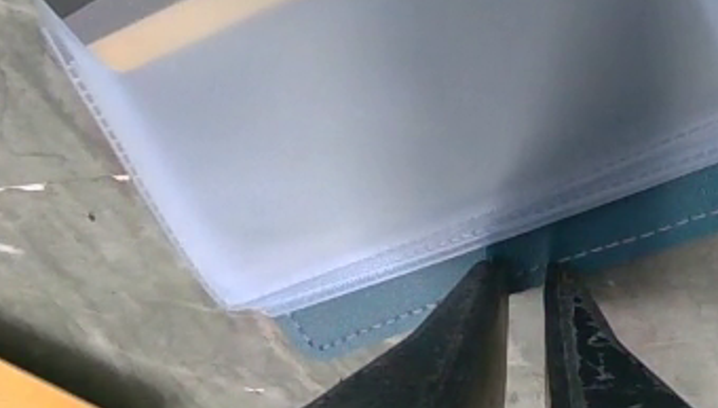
Operator: Would you say pixel 9,130 or pixel 49,351 is farther from the camera?
Robot: pixel 49,351
Operator: Estimate, in the real 3D scene, the distance from pixel 393,210 to pixel 279,153. Give it in cm.
Robot: 1.9
Operator: What is the distance between the camera and pixel 279,51, in cm?
Robot: 13.6
Operator: Work out how far pixel 277,142 is from the camera's viewpoint. Give it in cm.
Robot: 14.4
Operator: Give the 3D distance separating pixel 279,51 and pixel 9,130. Give it in cm.
Robot: 6.9
Operator: What's the depth to pixel 518,115, in cm?
Robot: 12.9
Operator: How far off is pixel 279,153 from whoever took this picture, in cm?
Robot: 14.5
